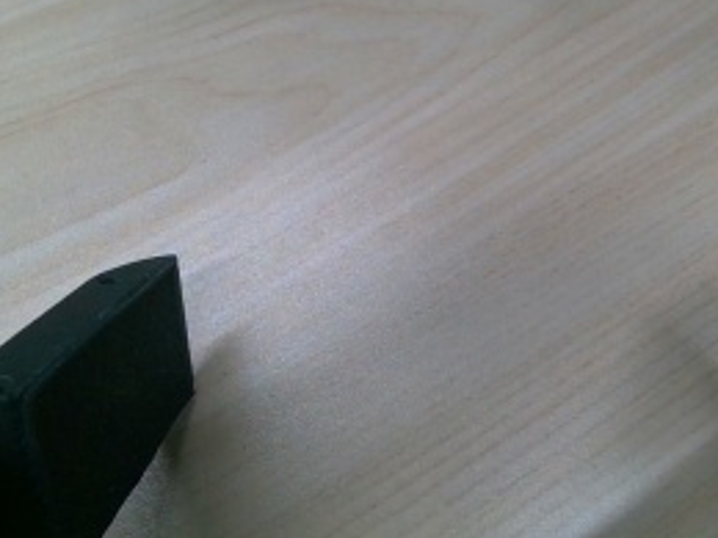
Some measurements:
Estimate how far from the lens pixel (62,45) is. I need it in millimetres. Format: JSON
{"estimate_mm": 190}

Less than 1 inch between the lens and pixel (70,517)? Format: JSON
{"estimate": false}

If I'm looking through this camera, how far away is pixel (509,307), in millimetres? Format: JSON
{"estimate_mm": 142}

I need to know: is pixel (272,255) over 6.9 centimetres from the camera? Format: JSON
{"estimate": true}

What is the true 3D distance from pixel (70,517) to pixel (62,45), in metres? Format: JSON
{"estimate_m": 0.162}

